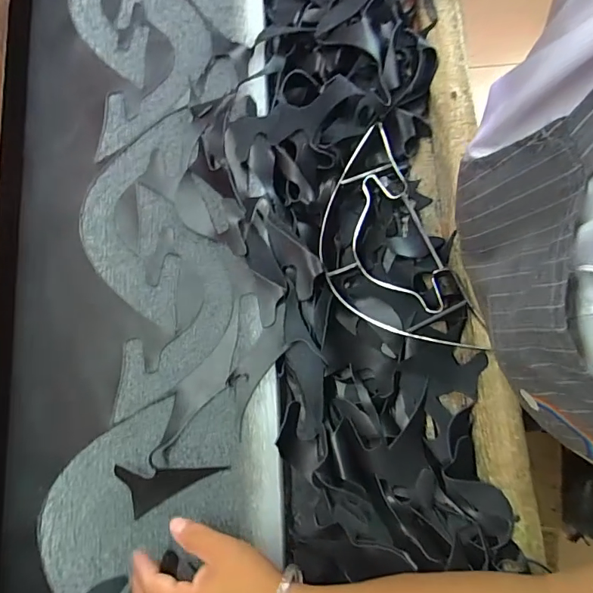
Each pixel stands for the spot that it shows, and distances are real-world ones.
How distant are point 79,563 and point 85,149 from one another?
45.1 centimetres

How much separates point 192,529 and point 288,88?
0.466 metres

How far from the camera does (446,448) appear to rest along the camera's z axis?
0.430m

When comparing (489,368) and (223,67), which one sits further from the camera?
(223,67)

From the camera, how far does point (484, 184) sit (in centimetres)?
28.2

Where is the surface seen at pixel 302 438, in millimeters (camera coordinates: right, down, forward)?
(6, 151, 477)

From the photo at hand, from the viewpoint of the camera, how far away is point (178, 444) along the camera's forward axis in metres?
0.455

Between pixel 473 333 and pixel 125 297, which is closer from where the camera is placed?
pixel 473 333

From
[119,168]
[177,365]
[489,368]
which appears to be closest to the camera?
[489,368]

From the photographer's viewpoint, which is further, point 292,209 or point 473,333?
point 292,209

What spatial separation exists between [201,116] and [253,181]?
0.099 m

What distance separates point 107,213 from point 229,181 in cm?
14.7

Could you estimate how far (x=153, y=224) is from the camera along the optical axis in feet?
1.658

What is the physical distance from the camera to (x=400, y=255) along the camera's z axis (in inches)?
19.15

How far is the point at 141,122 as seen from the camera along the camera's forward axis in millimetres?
527

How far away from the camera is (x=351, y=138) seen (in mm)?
505

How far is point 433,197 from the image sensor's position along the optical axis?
19.77 inches

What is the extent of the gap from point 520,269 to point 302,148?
0.299m

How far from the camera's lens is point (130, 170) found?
0.521 m

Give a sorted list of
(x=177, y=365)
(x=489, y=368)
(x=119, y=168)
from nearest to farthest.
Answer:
(x=489, y=368) → (x=177, y=365) → (x=119, y=168)

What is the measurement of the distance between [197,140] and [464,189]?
32.5cm

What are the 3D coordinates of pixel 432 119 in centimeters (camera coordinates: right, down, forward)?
(15.2, -19.8, 50.4)

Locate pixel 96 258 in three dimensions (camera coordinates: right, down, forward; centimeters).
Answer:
(-22.3, -4.3, 50.0)
